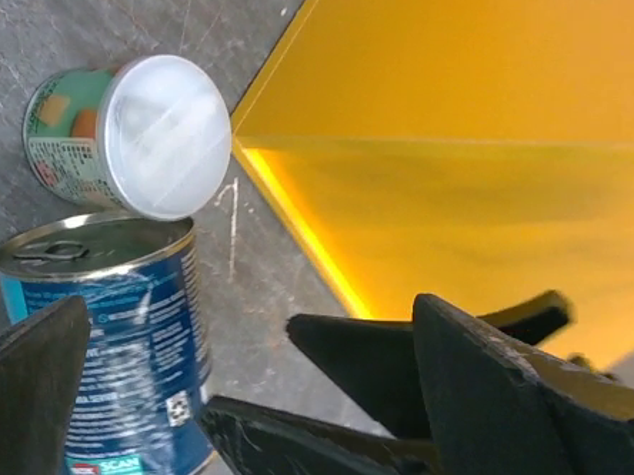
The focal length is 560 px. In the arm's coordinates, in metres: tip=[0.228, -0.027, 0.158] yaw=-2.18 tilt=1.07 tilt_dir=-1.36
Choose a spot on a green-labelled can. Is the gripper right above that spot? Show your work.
Green-labelled can: at (142, 139)
Going straight down, the gripper lands at: (47, 259)
Error right in the picture ~ 0.035 m
Error up in the picture ~ 0.044 m
Picture right, in the arm's axes = (cos(yaw), sin(yaw)) = (cos(-2.18), sin(-2.18)) = (-0.572, -0.820)
Picture up, in the arm's axes = (-sin(yaw), cos(yaw)) = (0.820, -0.572)
Move = error right * picture right + error up * picture up = 0.035 * (-0.572, -0.820) + 0.044 * (0.820, -0.572) = (0.016, -0.054) m
New position = tip + move = (0.228, -0.027) + (0.016, -0.054) = (0.244, -0.081) m
Distance to move = sqrt(0.016**2 + (-0.054)**2) = 0.056 m
Lined up (within 0.02 m)? 0.056 >= 0.02, so no
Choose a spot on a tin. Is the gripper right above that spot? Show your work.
Tin: at (133, 367)
Going straight down, the gripper lands at: (47, 259)
Error right in the picture ~ 0.018 m
Error up in the picture ~ -0.042 m
Picture right, in the arm's axes = (cos(yaw), sin(yaw)) = (cos(-2.18), sin(-2.18)) = (-0.572, -0.820)
Picture up, in the arm's axes = (-sin(yaw), cos(yaw)) = (0.820, -0.572)
Move = error right * picture right + error up * picture up = 0.018 * (-0.572, -0.820) + (-0.042) * (0.820, -0.572) = (-0.045, 0.009) m
New position = tip + move = (0.228, -0.027) + (-0.045, 0.009) = (0.183, -0.018) m
Distance to move = sqrt((-0.045)**2 + 0.009**2) = 0.046 m
Lined up (within 0.02 m)? 0.046 >= 0.02, so no
